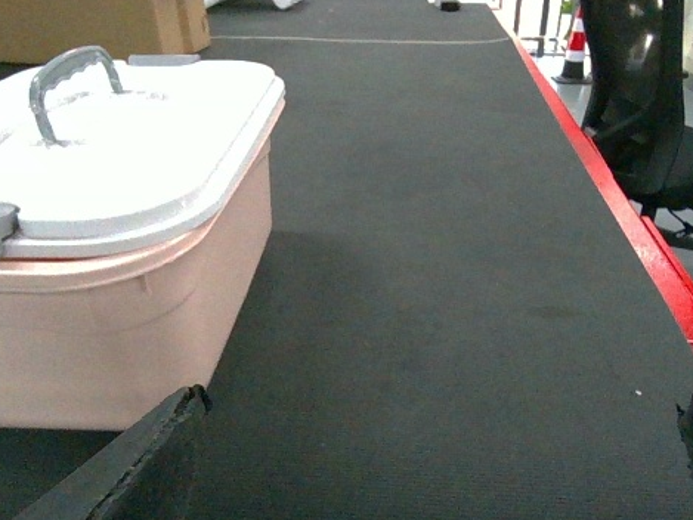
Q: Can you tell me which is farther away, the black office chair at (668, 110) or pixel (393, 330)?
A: the black office chair at (668, 110)
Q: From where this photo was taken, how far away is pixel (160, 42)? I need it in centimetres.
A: 122.8 centimetres
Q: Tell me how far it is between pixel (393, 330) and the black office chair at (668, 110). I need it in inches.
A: 55.2 inches
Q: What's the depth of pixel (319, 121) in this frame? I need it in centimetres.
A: 94.3 centimetres
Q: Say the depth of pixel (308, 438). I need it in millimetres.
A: 384 millimetres
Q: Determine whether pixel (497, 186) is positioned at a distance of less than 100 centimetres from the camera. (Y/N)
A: Y
